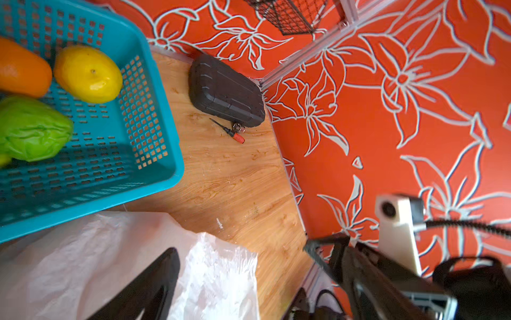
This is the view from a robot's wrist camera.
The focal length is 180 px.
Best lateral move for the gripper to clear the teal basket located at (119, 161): right.
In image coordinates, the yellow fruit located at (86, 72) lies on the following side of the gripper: left.
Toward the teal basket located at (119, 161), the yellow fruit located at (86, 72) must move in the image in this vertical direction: down.
